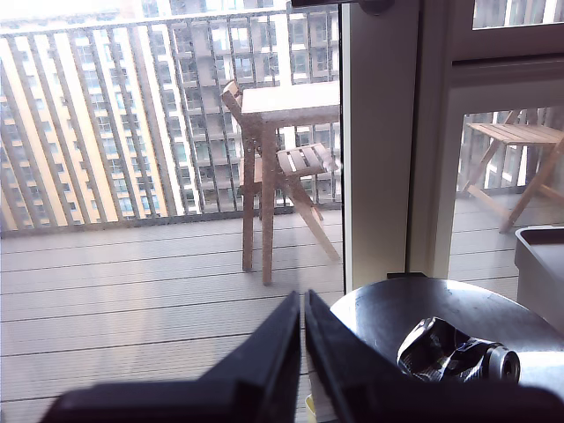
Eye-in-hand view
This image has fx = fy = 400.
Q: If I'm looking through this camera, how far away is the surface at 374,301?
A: roughly 56.2 centimeters
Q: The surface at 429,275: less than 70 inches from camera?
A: yes
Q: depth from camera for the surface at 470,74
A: roughly 62.8 centimeters
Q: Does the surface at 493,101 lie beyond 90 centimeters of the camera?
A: no
